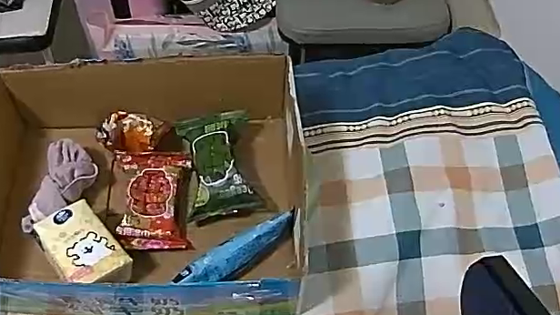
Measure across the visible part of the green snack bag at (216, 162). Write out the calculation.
Actual size ≈ 10.8 cm
Endpoints: (208, 115), (227, 215)
Size in pixels = √((227 − 208)² + (215 − 115)²) = 102 px
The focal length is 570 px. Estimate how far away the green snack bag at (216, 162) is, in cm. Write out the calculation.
Depth = focal length × actual size / size in pixels = 570 × 10.8 / 102 = 60.4 cm
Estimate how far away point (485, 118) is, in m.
0.603
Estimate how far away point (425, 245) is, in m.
0.529
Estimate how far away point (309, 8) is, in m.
1.229
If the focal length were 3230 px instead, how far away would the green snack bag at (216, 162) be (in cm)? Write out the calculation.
Depth = focal length × actual size / size in pixels = 3230 × 10.8 / 102 = 342.0 cm
